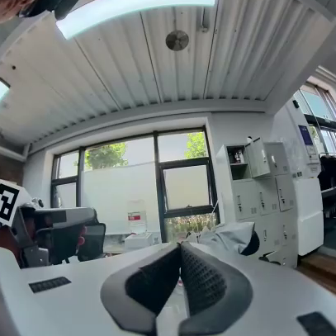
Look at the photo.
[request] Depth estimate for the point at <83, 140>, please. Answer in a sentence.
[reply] Relative to the camera, the point at <83, 140> sits at a depth of 2.49m.
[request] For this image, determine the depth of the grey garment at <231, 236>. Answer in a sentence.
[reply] The camera sees the grey garment at <231, 236> at a depth of 0.41m.
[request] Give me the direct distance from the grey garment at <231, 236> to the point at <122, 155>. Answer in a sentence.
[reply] The vector from the grey garment at <231, 236> to the point at <122, 155> has a length of 2.48m.
